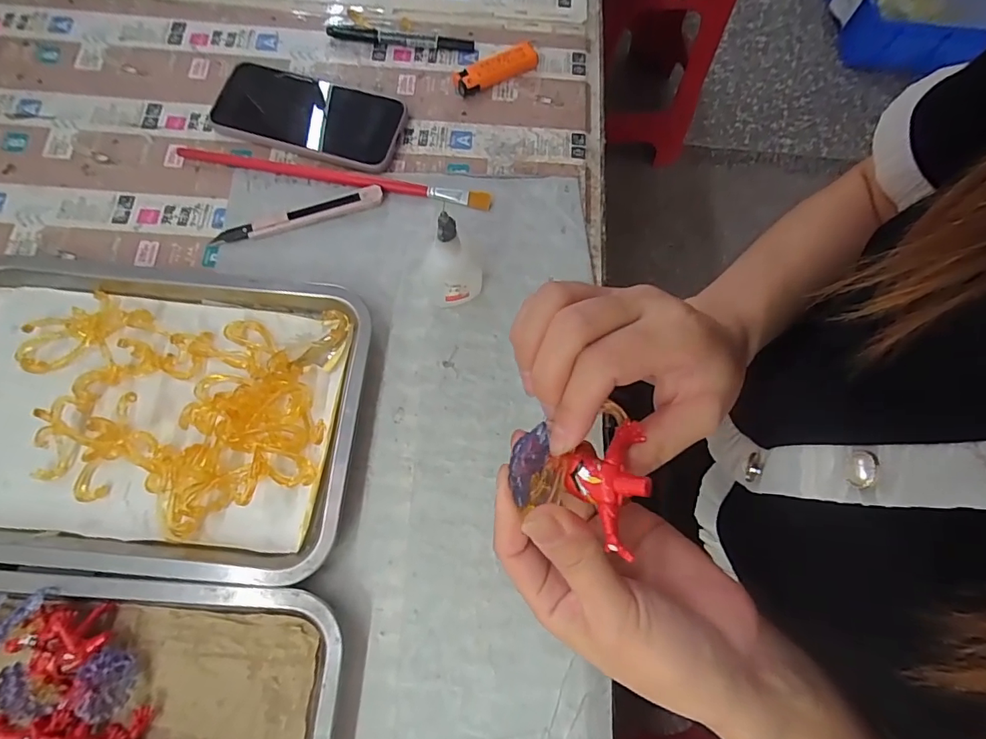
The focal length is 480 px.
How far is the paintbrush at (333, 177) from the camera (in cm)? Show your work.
Edges: (178, 155), (492, 203)
Actual size across the view ≈ 27.1 cm
Apparent size = √((492 − 178)² + (203 − 155)²) = 318 px
Distance from the camera = focal length × actual size / apparent size = 480 × 27.1 / 318 = 40.9 cm
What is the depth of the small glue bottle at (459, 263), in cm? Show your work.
Edges: (441, 210), (467, 301)
Actual size across the view ≈ 6.8 cm
Apparent size = √((467 − 441)² + (301 − 210)²) = 95 px
Distance from the camera = focal length × actual size / apparent size = 480 × 6.8 / 95 = 34.4 cm
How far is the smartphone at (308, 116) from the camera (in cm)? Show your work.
Edges: (218, 95), (398, 141)
Actual size across the view ≈ 16.5 cm
Apparent size = √((398 − 218)² + (141 − 95)²) = 186 px
Distance from the camera = focal length × actual size / apparent size = 480 × 16.5 / 186 = 42.6 cm
